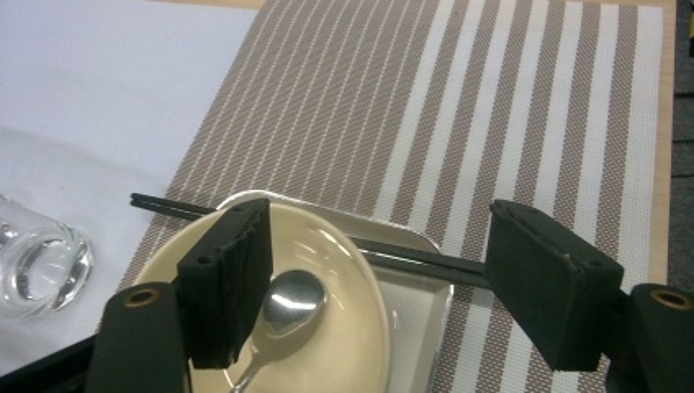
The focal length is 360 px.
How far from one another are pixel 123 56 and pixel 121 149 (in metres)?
0.103

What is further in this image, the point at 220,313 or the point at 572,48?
the point at 572,48

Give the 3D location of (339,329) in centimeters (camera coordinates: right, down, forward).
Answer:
(-0.4, 7.1, 18.9)

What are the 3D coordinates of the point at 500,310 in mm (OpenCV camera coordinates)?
(84, 62, 193)

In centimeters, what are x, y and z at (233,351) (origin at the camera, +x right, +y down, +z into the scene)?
(-2.3, 3.1, 7.2)

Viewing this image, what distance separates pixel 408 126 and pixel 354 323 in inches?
5.24

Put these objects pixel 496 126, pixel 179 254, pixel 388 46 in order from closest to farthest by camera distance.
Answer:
1. pixel 179 254
2. pixel 496 126
3. pixel 388 46

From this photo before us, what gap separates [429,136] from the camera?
0.238 metres

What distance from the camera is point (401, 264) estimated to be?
19.1 cm

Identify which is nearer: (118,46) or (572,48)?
(572,48)

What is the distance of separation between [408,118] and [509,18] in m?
0.112

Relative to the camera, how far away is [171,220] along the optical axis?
25.0cm

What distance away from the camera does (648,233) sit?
0.635ft

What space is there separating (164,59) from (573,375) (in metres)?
0.372

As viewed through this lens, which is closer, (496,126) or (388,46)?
(496,126)

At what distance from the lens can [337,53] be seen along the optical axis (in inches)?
10.98

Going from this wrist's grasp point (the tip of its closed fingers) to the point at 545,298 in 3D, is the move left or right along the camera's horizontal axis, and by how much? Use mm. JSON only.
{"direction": "right", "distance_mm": 33}

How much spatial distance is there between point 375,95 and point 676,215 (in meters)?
0.892

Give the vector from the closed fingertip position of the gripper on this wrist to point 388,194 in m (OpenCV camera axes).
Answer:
(0.018, -0.008, 0.116)

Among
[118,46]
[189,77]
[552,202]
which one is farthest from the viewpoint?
[118,46]

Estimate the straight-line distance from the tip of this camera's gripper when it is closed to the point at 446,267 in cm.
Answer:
8.9

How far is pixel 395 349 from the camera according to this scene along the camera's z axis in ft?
0.631

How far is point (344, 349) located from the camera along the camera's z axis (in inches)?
7.33

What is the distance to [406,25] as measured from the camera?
277mm

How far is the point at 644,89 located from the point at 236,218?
26.7 cm

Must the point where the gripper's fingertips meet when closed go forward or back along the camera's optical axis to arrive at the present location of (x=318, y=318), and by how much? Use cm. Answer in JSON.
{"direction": "forward", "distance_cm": 7.4}

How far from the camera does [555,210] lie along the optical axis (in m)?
0.207
